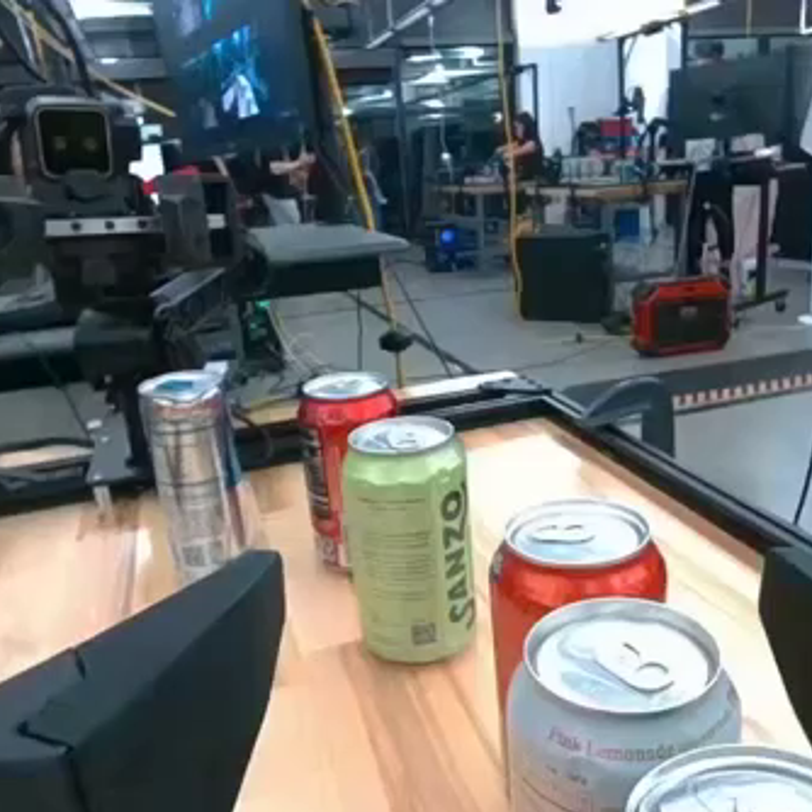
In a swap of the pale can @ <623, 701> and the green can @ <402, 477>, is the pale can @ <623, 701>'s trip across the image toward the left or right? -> left
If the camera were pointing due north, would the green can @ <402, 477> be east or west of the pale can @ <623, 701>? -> west
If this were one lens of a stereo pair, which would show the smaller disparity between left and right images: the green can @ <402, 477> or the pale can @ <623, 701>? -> the green can
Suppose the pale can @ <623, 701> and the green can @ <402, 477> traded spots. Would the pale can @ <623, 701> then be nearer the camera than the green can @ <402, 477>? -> no
